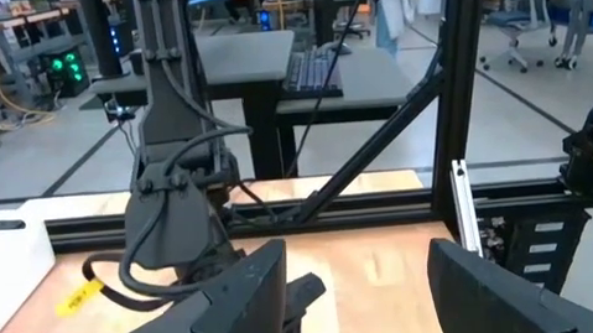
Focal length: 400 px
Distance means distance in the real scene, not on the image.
measured distance the spot at pixel (x=76, y=149) to the spot at pixel (x=140, y=77): 2.7 m
measured distance the spot at pixel (x=588, y=38) to the spot at pixel (x=510, y=93): 2.4 m
measured distance the spot at pixel (x=441, y=116) to the spot at pixel (x=552, y=77): 4.3 m
